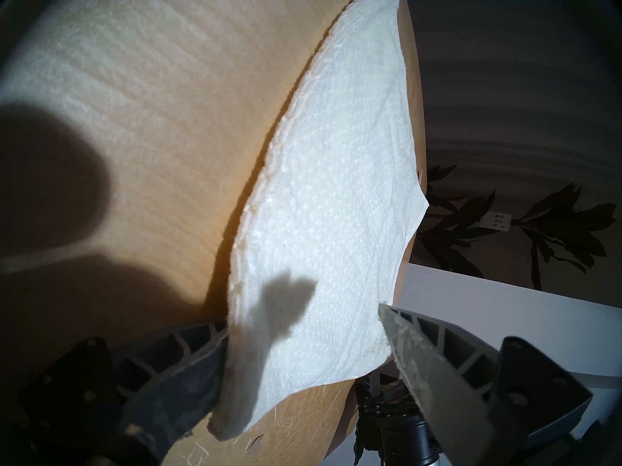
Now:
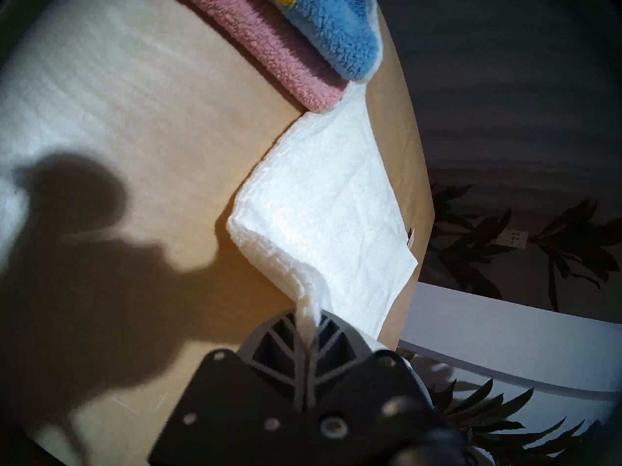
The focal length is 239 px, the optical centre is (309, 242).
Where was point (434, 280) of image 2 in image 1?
[415, 263]
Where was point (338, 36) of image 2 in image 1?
out of view
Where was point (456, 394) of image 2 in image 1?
hidden
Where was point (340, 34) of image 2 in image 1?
out of view
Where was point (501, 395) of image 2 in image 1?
hidden
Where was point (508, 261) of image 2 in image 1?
[491, 244]
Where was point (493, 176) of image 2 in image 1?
[478, 158]
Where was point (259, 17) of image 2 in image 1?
out of view
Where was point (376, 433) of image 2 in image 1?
on the gripper
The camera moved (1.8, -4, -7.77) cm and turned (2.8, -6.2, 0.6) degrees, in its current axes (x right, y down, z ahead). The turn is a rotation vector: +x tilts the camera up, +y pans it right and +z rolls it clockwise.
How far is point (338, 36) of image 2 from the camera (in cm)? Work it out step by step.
Same point in image 1: out of view, so can't triangulate
Depth ≈ 11.6 cm
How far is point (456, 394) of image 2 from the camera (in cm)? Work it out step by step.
Same point in image 1: hidden, so can't triangulate
Depth ≈ 103.4 cm
